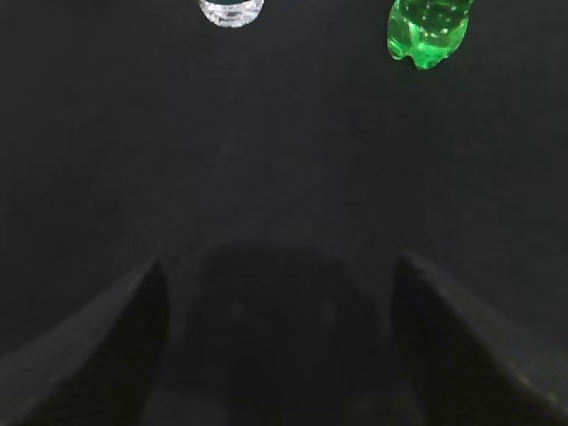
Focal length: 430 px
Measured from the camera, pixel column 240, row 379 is 0.25 m away.
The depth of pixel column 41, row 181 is 0.31 m.
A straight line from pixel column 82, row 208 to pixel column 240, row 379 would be 0.16 m long.
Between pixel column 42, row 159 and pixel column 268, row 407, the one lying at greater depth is pixel column 42, row 159.
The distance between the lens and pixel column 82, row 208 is 0.30 m.
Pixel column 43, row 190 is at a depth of 0.31 m.
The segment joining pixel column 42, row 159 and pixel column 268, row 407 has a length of 0.23 m.
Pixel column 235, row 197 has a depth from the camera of 0.30 m.
